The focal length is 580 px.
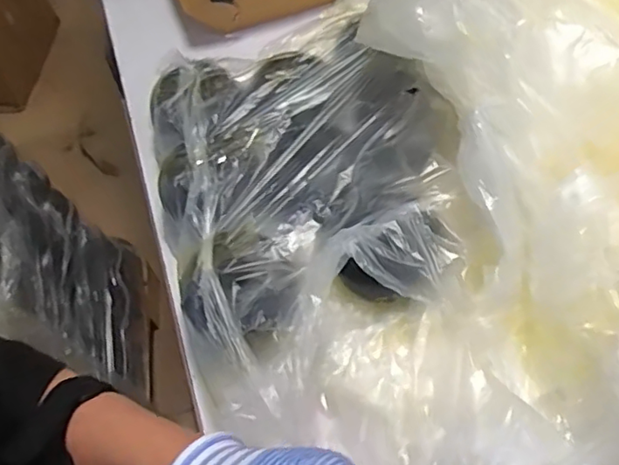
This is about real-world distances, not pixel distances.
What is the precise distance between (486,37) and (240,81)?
0.351 meters

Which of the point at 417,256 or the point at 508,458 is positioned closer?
the point at 508,458

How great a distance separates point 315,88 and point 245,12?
0.266 meters

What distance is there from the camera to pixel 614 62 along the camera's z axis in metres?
0.475

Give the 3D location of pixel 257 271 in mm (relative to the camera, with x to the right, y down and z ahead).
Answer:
(-55, 42, 632)

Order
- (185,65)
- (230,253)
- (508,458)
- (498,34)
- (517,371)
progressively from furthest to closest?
(185,65), (230,253), (517,371), (498,34), (508,458)

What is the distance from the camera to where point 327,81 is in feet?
2.492

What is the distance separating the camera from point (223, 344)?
0.600 m

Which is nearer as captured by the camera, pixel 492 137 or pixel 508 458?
pixel 508 458

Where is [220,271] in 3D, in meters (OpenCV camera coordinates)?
(-0.095, 0.042, 0.631)

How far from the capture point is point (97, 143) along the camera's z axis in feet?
5.761

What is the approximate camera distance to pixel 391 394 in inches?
23.25

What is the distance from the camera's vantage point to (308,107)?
746mm

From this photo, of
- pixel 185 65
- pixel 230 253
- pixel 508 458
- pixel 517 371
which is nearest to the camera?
pixel 508 458

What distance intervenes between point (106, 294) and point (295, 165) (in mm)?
727

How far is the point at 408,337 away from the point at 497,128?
0.785ft

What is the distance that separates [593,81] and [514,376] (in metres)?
0.295

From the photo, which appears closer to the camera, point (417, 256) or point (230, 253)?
point (417, 256)

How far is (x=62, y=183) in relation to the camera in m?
1.796

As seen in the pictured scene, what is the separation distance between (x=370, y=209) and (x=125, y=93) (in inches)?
18.50

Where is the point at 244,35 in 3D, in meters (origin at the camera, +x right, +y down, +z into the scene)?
(-0.104, -0.319, 0.949)

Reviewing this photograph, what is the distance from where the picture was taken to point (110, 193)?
5.841ft

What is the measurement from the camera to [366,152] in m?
0.681
